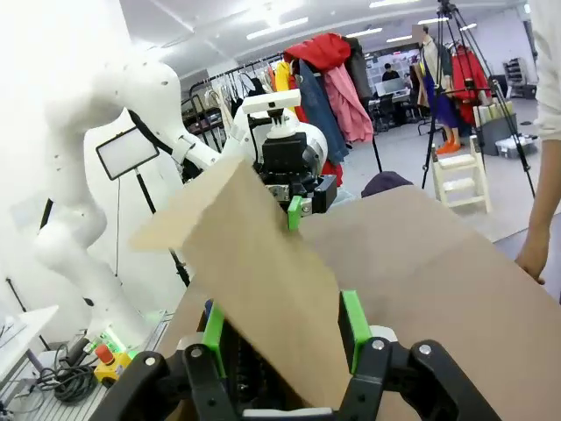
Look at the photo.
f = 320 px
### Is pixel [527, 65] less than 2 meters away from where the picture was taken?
No

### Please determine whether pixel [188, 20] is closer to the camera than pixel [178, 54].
Yes

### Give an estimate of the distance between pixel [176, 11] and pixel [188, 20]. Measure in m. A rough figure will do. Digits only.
0.4

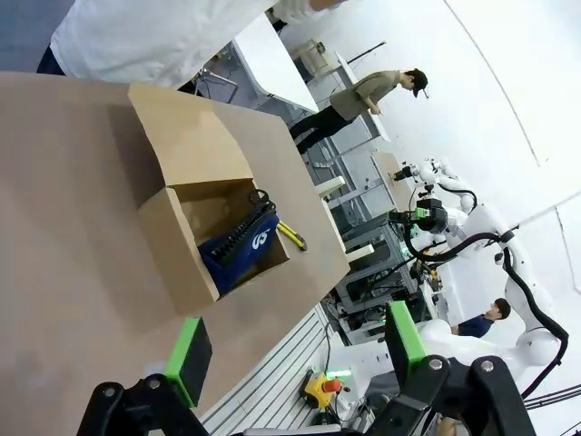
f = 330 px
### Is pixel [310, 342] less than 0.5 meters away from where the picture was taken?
No

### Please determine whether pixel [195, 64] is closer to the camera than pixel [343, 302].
Yes

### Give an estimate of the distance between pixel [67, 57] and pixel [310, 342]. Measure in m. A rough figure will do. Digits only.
1.0

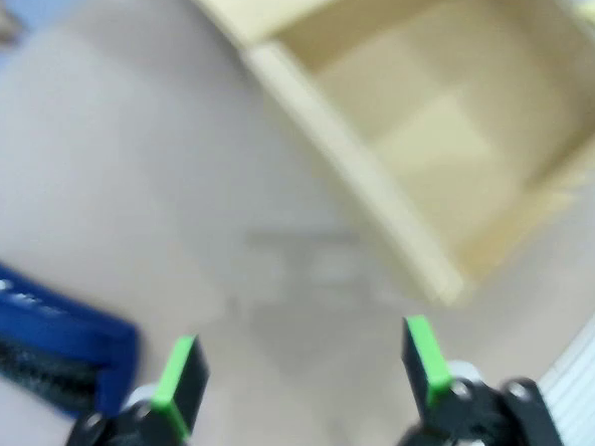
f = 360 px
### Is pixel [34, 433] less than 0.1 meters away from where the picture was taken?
No

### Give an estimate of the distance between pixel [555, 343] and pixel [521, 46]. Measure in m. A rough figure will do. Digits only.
0.3

